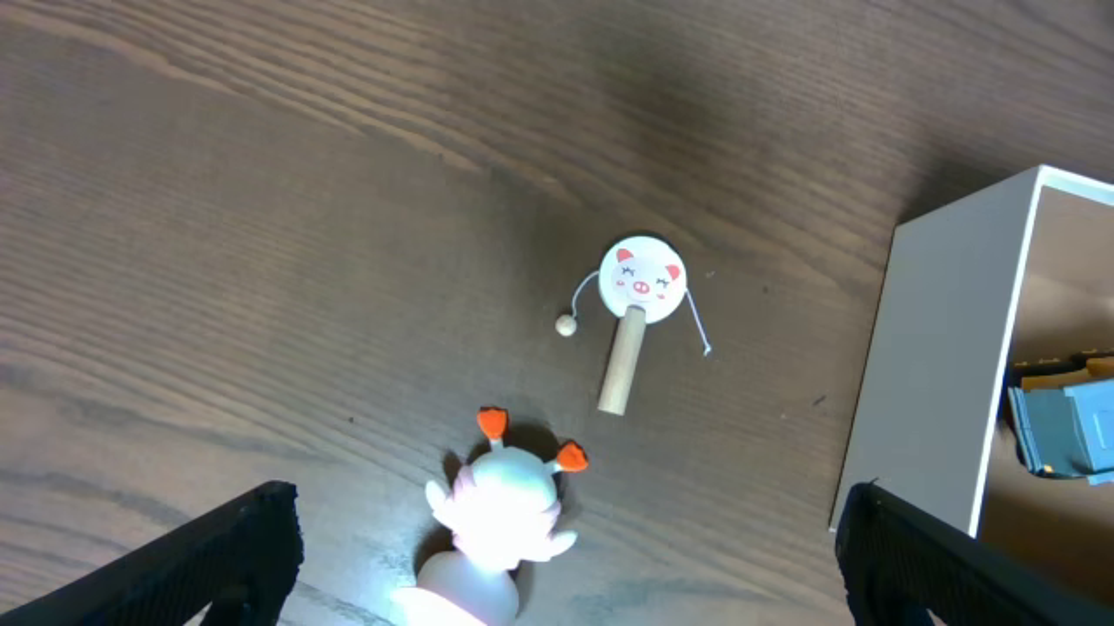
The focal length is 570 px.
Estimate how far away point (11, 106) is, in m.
0.32
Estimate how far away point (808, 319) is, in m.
0.34
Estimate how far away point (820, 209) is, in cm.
34.5
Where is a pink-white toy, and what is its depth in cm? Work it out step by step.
Location: (500, 506)
Endpoints: (432, 510), (565, 549)
Apparent span = sqrt((565 - 432)^2 + (549 - 510)^2) = 139 px
Physical span ≈ 7.0 cm
Distance = focal length * physical span / apparent span = 570 * 7.0 / 139 = 28.7 cm
